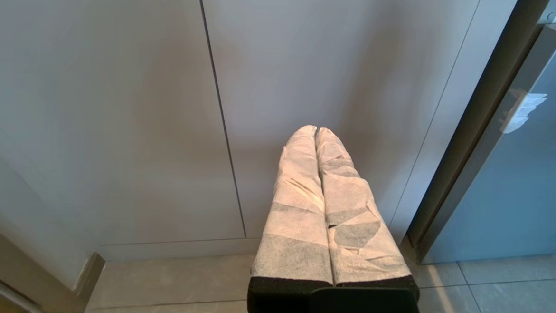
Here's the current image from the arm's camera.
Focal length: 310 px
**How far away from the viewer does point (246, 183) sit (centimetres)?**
78 cm.

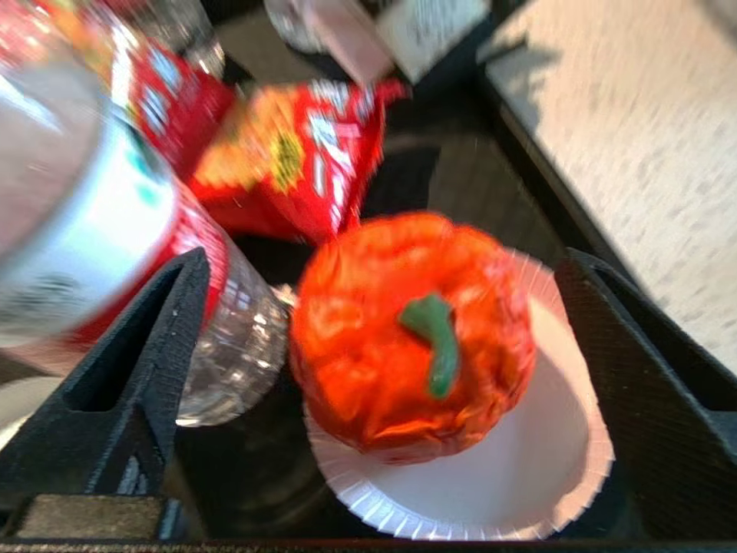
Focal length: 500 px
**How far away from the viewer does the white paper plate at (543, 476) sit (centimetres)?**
17 cm.

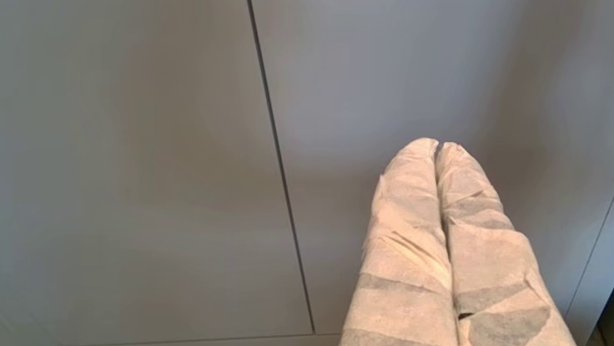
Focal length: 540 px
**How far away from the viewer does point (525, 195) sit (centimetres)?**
72 cm.

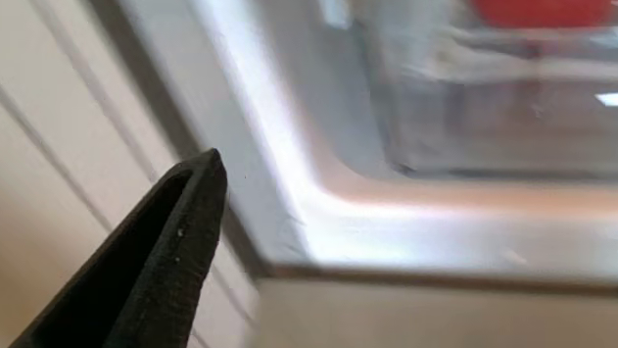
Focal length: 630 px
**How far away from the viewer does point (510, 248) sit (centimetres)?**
28 cm.

